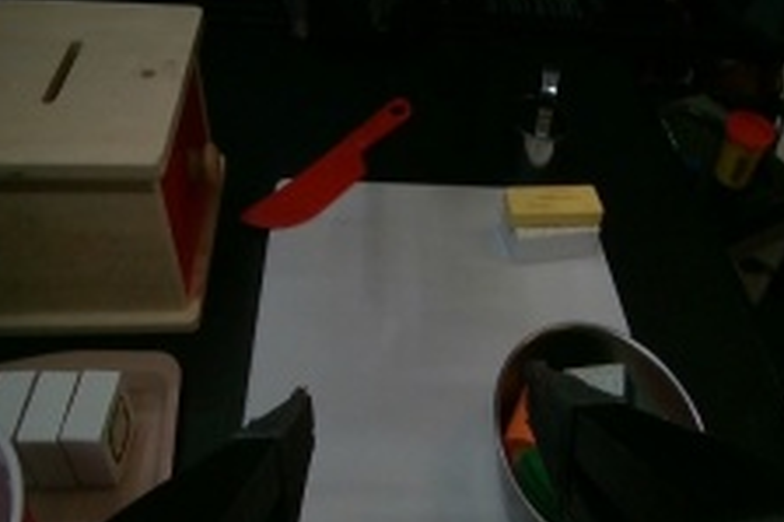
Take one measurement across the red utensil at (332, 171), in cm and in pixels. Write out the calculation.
True span ≈ 3.3 cm
Edge pixels: (321, 156), (344, 186)
Span in the image = sqrt((344 - 321)^2 + (186 - 156)^2) = 38 px
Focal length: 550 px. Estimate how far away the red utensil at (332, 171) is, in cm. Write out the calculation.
Depth = focal length * true span / span in the image = 550 * 3.3 / 38 = 47.8 cm
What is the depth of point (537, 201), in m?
0.427
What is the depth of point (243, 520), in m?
0.095
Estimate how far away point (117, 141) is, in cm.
31.0
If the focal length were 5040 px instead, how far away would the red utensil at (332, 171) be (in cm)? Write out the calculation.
Depth = focal length * true span / span in the image = 5040 * 3.3 / 38 = 437.7 cm
